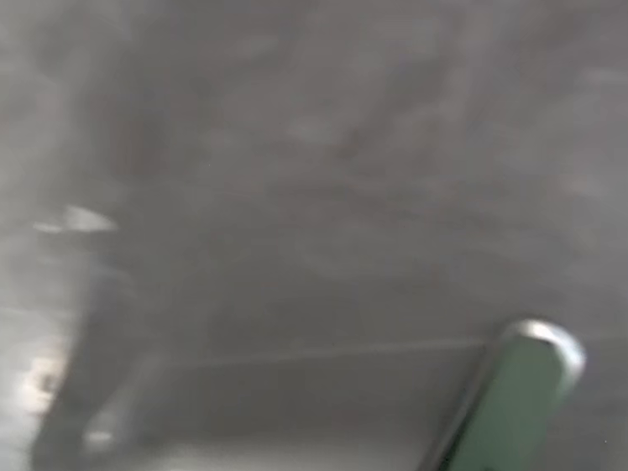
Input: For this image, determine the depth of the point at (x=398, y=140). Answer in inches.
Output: Approx. 3.2 inches.
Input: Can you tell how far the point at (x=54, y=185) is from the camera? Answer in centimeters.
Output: Approx. 7.9 centimeters.
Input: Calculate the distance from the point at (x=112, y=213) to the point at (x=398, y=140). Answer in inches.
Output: Approx. 1.7 inches.
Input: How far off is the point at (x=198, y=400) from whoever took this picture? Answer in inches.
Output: Approx. 3.6 inches.
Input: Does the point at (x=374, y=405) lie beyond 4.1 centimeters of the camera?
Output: Yes.
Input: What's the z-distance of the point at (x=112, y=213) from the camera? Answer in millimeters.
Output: Approx. 81 millimeters.
